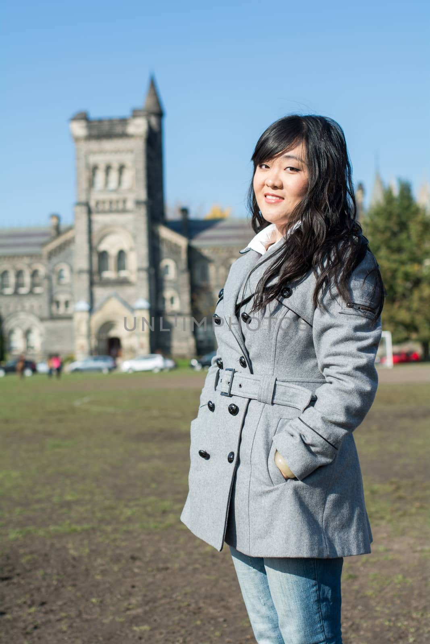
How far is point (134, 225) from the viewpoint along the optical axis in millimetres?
56188

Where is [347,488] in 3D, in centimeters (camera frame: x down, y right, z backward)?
(56, 45, -220)

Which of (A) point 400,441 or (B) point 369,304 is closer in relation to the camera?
(B) point 369,304

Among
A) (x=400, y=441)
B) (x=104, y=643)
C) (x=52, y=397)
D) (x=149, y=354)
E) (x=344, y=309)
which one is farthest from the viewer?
(x=149, y=354)

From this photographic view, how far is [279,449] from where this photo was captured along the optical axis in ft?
6.72

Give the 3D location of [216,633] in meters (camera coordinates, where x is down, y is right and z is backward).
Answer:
(1.82, 0.01, -3.82)

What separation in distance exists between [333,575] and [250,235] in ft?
155

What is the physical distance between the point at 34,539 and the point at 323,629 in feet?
13.4

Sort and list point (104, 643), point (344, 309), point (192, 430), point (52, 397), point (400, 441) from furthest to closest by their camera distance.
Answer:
point (52, 397) → point (400, 441) → point (104, 643) → point (192, 430) → point (344, 309)

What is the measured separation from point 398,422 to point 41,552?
368 inches

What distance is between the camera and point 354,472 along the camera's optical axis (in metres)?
2.22

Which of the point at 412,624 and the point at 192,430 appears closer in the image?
the point at 192,430

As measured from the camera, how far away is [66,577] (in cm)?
475

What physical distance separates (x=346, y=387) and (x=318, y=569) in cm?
63

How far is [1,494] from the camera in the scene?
7262mm

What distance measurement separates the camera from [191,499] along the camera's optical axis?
2404mm

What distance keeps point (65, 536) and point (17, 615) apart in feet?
5.38

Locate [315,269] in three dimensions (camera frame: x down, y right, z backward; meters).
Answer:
(-0.18, 0.33, -2.16)

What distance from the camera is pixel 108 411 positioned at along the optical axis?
16859 millimetres

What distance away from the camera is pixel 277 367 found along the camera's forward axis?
7.27ft

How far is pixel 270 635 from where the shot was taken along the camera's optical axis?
237 cm

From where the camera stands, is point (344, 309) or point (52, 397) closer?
point (344, 309)

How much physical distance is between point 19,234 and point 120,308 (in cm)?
1853
